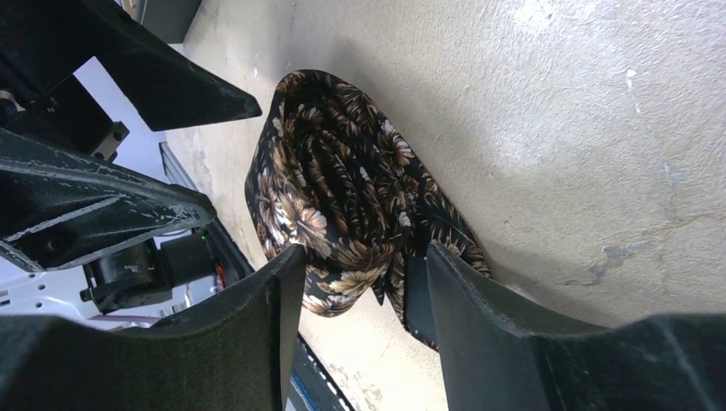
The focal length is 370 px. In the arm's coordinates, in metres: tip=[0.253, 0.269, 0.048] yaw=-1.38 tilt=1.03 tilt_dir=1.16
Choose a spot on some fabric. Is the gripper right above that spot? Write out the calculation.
Fabric: at (346, 197)
Where the gripper would land: (366, 249)
Offset right in the picture ≈ -0.012 m
Offset up in the picture ≈ 0.019 m
Picture right, in the arm's axes = (cos(yaw), sin(yaw)) = (cos(-1.38), sin(-1.38)) = (0.190, -0.982)
Picture up, in the arm's axes = (-sin(yaw), cos(yaw)) = (0.982, 0.190)
Move = offset right * picture right + offset up * picture up = -0.012 * (0.190, -0.982) + 0.019 * (0.982, 0.190) = (0.016, 0.015) m
Goal = tip + move = (0.253, 0.269) + (0.016, 0.015) = (0.269, 0.284) m
Distance to move = sqrt(0.016^2 + 0.015^2) = 0.022 m
Lined up (within 0.02 m)? 0.022 >= 0.02, so no
